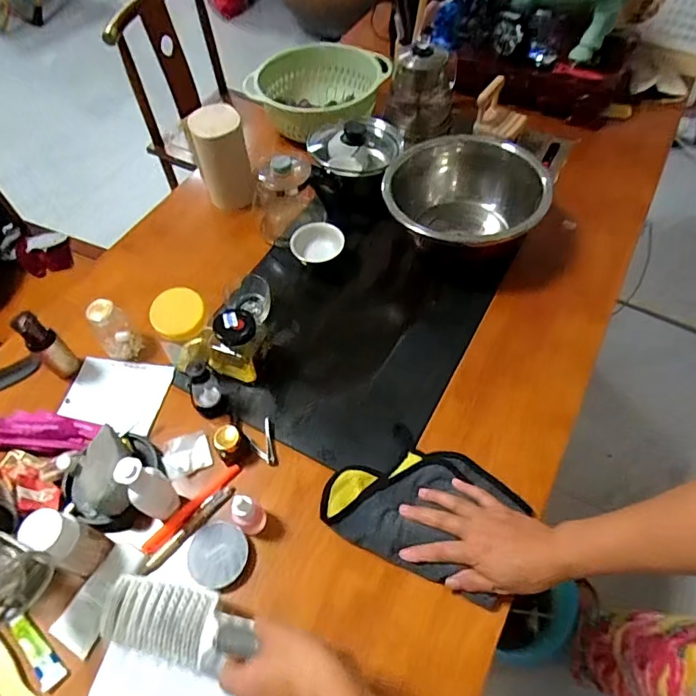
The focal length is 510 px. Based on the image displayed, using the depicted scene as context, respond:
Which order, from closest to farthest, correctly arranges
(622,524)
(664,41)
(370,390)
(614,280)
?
(622,524) < (370,390) < (614,280) < (664,41)

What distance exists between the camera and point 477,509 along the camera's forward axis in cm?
56.5

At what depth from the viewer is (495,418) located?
0.665 meters

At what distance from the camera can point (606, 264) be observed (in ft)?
2.723

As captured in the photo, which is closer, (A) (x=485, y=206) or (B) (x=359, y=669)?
(B) (x=359, y=669)

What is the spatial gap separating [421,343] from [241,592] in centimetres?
42.0

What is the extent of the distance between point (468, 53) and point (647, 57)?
0.369 meters

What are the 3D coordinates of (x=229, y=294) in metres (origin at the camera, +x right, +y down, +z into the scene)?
(-0.177, -0.080, 0.756)

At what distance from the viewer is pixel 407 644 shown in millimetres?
522

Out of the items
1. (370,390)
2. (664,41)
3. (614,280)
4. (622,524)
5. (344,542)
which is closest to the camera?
(622,524)

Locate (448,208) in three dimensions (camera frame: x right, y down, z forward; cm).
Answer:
(17.5, -24.4, 88.5)

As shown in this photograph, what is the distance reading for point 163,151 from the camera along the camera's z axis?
1534 millimetres

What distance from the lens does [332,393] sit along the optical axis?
0.706 m

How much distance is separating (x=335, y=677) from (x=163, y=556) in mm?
289

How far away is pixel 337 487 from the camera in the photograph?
0.612 m

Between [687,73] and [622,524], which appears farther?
[687,73]

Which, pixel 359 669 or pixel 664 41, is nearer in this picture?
pixel 359 669

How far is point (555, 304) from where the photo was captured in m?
0.763

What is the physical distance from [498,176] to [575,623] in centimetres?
85.8

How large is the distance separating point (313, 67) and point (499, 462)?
0.872 m

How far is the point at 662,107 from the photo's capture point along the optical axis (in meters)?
1.022

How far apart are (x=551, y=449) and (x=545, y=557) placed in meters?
0.179

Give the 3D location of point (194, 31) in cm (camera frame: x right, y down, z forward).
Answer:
(-44.3, -91.0, 146.2)
